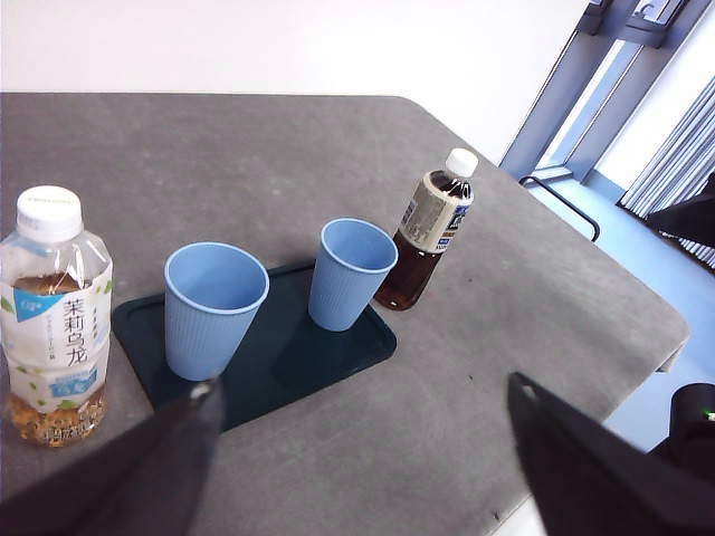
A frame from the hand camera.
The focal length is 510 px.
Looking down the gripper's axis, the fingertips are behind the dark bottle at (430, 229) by 43 centimeters.
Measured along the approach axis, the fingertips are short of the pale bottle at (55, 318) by 17 centimeters.
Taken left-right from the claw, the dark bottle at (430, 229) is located 7 centimeters right.
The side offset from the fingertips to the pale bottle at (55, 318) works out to 19 centimeters left.
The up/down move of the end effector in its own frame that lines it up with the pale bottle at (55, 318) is 6 centimeters down.
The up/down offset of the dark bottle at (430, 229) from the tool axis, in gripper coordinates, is 8 centimeters down.
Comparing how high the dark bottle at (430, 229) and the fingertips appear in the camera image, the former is higher.
